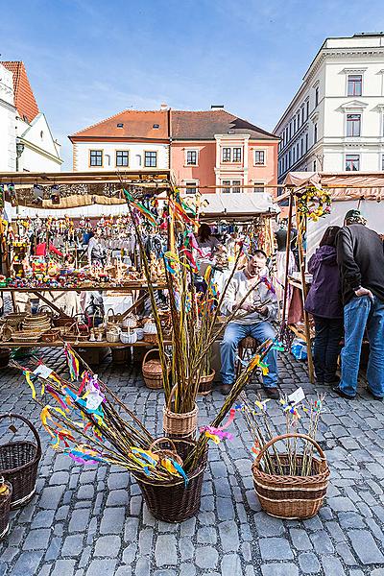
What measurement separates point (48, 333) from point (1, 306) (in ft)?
5.97

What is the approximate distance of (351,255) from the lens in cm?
405

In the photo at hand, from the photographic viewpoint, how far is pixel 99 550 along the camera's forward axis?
2.22 m

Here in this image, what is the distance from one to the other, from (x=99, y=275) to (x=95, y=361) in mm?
1023

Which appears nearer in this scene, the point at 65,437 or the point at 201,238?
the point at 65,437

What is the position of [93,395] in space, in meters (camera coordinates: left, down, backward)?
(0.44, 0.47, -2.03)

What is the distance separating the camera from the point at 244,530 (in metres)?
2.35

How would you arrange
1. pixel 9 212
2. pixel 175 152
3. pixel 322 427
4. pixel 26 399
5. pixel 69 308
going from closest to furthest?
pixel 322 427
pixel 26 399
pixel 9 212
pixel 69 308
pixel 175 152

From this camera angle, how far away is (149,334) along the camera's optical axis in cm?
501

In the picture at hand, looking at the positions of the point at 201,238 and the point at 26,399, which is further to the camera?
the point at 201,238

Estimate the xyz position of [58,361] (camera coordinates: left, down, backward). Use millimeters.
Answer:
(1638, 898, -5609)

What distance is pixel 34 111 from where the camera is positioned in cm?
2505

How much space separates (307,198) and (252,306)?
1.36m

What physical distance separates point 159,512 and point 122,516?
23 centimetres

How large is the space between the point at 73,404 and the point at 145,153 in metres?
32.4

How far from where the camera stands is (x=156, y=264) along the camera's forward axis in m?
6.07

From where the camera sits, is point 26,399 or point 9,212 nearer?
point 26,399

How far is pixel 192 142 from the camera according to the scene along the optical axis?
106 ft

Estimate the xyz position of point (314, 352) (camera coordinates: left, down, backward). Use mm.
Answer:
(-1256, 665, -4707)

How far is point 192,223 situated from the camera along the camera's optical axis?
2.50 metres

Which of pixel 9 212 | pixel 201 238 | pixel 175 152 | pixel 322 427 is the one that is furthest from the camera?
pixel 175 152

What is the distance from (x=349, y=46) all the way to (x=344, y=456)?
1402 inches

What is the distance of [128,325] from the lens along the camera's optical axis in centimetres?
502
